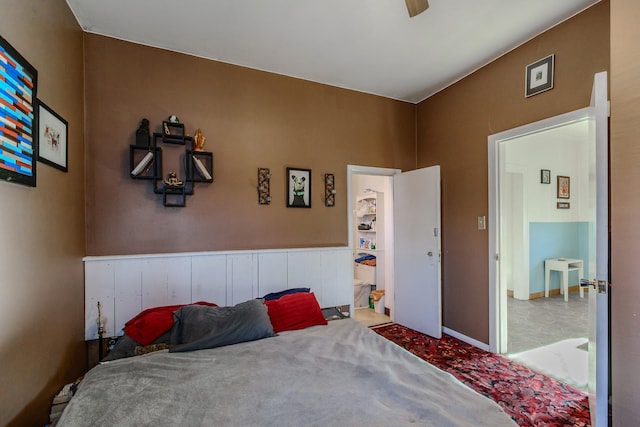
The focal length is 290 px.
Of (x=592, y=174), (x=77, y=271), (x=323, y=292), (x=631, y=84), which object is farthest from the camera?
(x=323, y=292)

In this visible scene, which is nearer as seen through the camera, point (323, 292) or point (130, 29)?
point (130, 29)

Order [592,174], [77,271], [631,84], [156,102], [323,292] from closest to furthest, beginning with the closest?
1. [631,84]
2. [592,174]
3. [77,271]
4. [156,102]
5. [323,292]

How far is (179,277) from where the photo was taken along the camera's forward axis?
2521 mm

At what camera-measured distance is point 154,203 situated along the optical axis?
2.50 m

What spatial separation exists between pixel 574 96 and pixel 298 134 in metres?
2.36

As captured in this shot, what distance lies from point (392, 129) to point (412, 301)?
2.14 metres

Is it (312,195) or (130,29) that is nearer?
(130,29)

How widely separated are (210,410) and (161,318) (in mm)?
1098

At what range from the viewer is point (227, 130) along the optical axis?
2.77 metres

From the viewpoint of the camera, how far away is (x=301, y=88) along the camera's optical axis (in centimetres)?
313

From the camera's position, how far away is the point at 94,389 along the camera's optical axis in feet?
4.39

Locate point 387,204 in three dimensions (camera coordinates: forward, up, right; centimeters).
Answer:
(401, 13, 94)

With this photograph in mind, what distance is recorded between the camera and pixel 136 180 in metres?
2.45

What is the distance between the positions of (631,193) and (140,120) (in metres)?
3.35

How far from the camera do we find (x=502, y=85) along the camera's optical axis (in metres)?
2.72

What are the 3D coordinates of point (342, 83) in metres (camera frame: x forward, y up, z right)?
(3.25, 1.47, 0.26)

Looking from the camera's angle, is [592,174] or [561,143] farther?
[561,143]

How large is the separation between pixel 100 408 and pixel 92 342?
143 cm

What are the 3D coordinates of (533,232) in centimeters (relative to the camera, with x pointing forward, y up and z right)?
(472, -31, 352)

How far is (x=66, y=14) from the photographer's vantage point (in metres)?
2.00

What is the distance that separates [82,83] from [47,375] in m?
2.10

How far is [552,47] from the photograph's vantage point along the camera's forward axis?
2.32 meters
